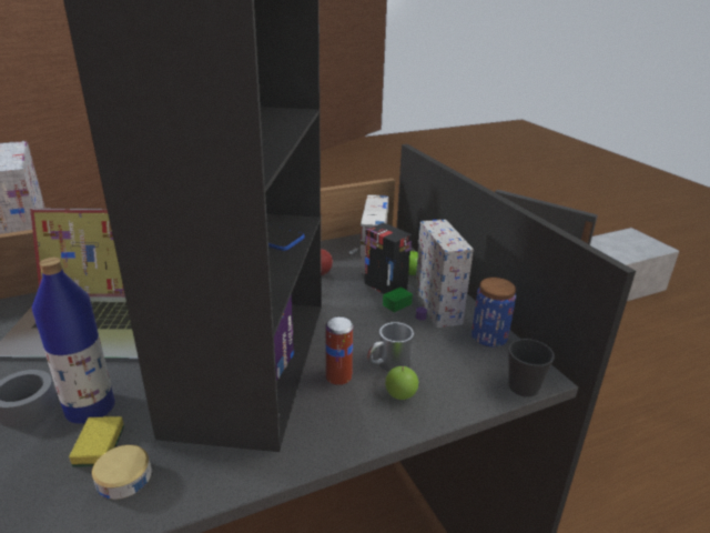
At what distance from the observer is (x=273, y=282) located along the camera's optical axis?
0.989 metres

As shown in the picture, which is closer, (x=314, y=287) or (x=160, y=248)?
(x=160, y=248)

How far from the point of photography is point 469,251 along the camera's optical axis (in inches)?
48.01

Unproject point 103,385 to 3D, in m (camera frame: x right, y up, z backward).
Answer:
(-0.456, -0.216, -1.012)

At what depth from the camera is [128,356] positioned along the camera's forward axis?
1.166 m

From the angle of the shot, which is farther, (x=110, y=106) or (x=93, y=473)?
(x=93, y=473)

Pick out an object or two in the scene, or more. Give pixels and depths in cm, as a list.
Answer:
- jar (493, 312): 119.3 cm
- mug (393, 350): 113.1 cm
- can (121, 472): 87.8 cm
- block (397, 299): 135.1 cm

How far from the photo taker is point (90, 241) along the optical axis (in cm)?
133.3

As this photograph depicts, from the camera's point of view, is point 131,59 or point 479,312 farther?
point 479,312

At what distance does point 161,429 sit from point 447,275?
0.658 meters

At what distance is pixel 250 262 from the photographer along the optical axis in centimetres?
78.8

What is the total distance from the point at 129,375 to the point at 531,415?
36.27 inches

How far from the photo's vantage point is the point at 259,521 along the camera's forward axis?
191.2 centimetres

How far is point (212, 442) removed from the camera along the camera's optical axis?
0.971 m

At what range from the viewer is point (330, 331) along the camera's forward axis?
1.059 meters

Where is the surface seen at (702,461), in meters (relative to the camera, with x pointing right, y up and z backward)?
(1.363, -0.763, -2.186)

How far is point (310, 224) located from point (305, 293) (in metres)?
0.208

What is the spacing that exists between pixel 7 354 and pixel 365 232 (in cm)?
85.2
